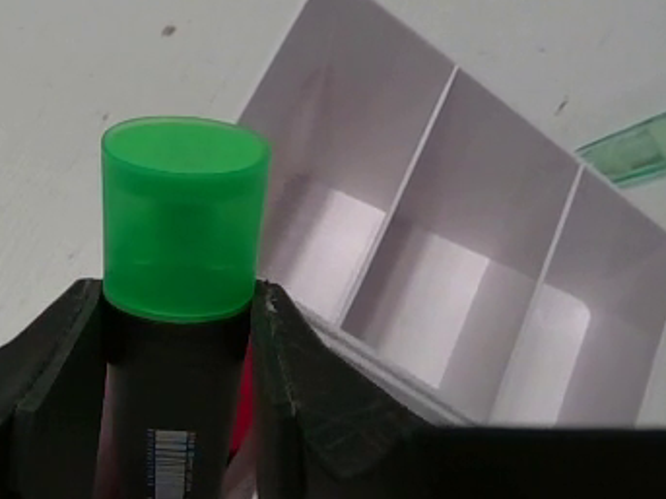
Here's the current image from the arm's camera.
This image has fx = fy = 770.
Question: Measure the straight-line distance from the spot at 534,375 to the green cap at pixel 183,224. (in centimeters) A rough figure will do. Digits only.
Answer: 24

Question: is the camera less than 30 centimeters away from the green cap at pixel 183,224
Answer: yep

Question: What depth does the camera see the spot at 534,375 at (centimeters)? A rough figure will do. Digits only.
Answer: 33

